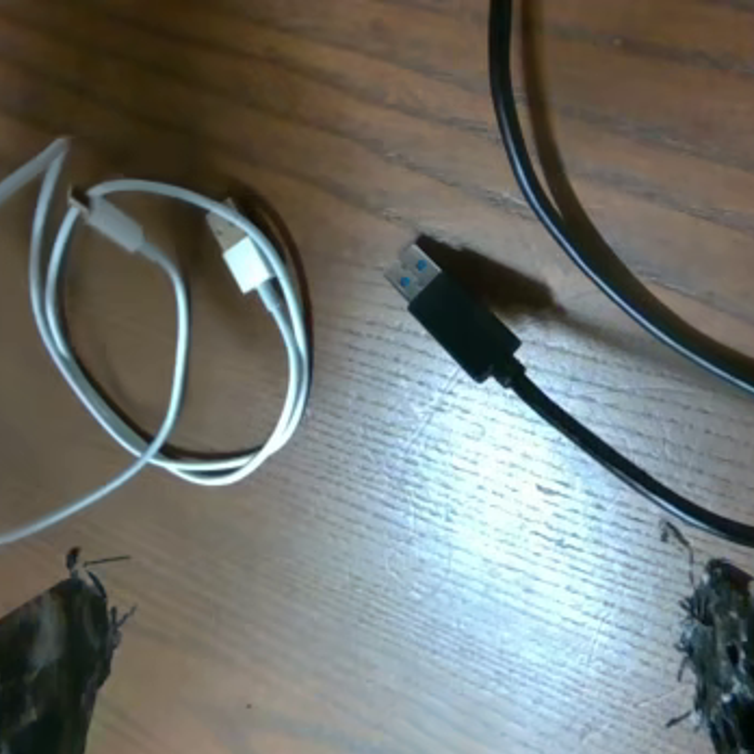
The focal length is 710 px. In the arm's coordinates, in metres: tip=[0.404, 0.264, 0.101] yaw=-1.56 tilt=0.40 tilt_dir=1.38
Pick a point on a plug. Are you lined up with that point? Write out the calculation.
Plug: at (453, 315)
Where the gripper would land: (522, 409)
Gap right in the image ≈ -0.019 m
Gap up in the image ≈ 0.021 m
Image right, in the arm's axes = (cos(yaw), sin(yaw)) = (cos(-1.56), sin(-1.56)) = (0.011, -1.000)
Image up, in the arm's axes = (-sin(yaw), cos(yaw)) = (1.000, 0.011)
Move = gap right × image right + gap up × image up = -0.019 × (0.011, -1.000) + 0.021 × (1.000, 0.011) = (0.021, 0.019) m
Goal = tip + move = (0.404, 0.264) + (0.021, 0.019) = (0.425, 0.283) m
Length of the move = √(0.021² + 0.019²) = 0.028 m
Lined up (within 0.02 m)? 0.028 ≥ 0.02, so no
